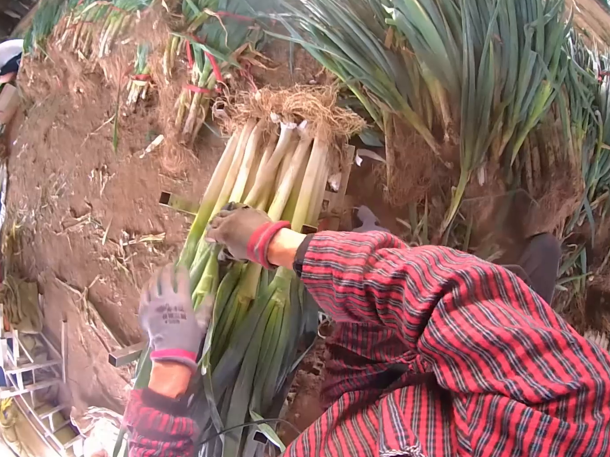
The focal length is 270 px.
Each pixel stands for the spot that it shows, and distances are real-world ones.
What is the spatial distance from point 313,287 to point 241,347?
0.195 metres

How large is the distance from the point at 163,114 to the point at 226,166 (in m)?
0.697

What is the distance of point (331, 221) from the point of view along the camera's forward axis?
0.659 meters

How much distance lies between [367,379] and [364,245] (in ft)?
0.808

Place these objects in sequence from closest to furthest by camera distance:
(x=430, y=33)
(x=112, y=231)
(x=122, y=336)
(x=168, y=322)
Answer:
(x=168, y=322) → (x=430, y=33) → (x=122, y=336) → (x=112, y=231)

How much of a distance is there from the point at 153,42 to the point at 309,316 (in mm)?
1128

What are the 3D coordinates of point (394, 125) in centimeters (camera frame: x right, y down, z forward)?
(28.2, -31.8, 77.0)

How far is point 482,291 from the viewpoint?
0.689ft

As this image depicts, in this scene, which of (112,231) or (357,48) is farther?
(112,231)

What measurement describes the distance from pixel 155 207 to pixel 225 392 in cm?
81.1

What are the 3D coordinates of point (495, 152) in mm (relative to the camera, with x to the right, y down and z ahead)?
(572, -230, 644)

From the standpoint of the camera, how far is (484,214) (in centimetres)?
71.6

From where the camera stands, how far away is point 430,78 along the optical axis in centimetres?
67.0

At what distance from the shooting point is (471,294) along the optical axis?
21.2 cm

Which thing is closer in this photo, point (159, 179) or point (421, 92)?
point (421, 92)

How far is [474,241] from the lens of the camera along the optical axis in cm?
75.2

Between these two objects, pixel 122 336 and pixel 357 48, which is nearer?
pixel 357 48

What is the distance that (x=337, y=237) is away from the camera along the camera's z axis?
1.086ft

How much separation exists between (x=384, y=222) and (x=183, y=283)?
2.108ft

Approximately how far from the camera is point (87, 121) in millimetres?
1146

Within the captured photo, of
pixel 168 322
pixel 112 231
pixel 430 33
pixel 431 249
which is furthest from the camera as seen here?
pixel 112 231

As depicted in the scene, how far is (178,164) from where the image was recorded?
0.961 meters

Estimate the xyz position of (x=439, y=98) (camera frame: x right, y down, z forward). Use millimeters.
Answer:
(404, -385, 667)
